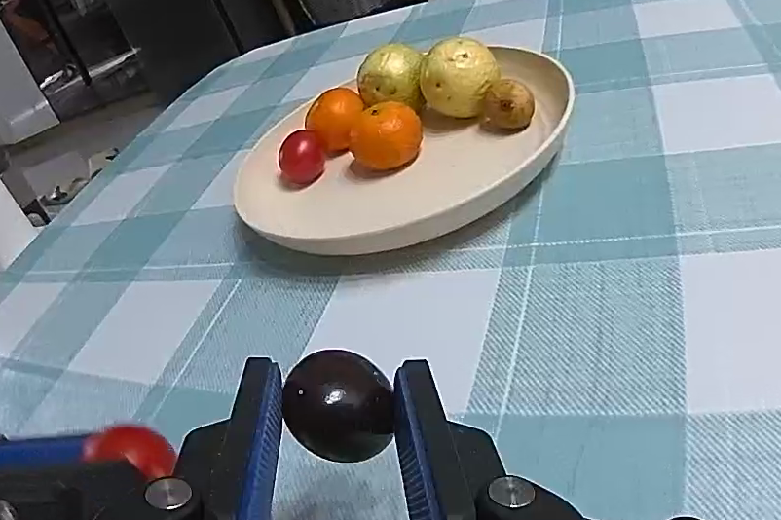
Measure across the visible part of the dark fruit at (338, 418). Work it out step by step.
True size ≈ 2.5 cm
Edges: (338, 350), (338, 461)
Size in the image = 461 - 350 = 111 px
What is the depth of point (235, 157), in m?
0.501
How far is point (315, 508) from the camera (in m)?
0.206
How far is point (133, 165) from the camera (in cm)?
59.3
